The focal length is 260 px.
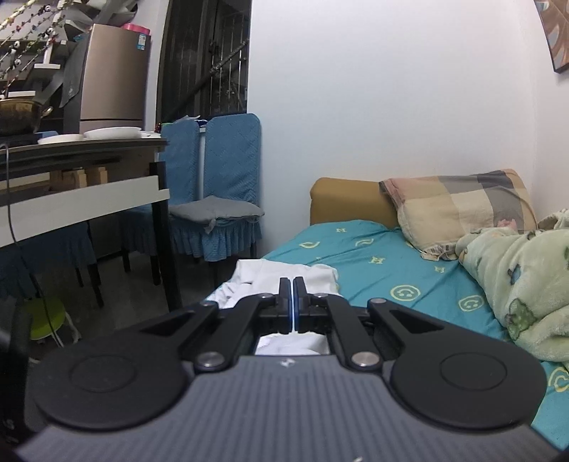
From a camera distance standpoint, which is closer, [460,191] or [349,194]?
[460,191]

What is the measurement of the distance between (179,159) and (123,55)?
3.374 feet

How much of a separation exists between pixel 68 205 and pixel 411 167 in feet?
4.32

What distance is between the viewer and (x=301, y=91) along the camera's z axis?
4.190 feet

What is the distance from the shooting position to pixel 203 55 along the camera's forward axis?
5.175 ft

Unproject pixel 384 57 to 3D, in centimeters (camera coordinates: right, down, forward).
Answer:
(46.5, -79.9, 105.5)

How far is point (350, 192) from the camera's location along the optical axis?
116.1 cm

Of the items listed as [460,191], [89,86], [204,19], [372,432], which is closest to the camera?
[372,432]

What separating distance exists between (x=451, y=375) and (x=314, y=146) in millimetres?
1337

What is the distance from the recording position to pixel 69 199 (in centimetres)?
50.5

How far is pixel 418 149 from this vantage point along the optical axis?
1.10 metres

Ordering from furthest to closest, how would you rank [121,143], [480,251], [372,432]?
[121,143] > [480,251] > [372,432]

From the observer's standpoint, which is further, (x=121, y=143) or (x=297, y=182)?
(x=297, y=182)

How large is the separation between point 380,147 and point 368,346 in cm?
124.1

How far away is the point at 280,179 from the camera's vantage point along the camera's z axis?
1.44 m

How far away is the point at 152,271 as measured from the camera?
1370 millimetres

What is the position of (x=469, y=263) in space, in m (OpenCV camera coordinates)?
(0.504, 0.121, 0.608)

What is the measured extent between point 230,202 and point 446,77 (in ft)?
4.21

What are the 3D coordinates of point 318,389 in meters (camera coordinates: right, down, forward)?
(0.006, 0.036, 0.047)

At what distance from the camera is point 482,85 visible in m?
0.88

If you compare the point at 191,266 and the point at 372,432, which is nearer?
the point at 372,432

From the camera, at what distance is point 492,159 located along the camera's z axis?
0.94 metres

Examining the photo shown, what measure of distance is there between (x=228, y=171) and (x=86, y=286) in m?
1.15
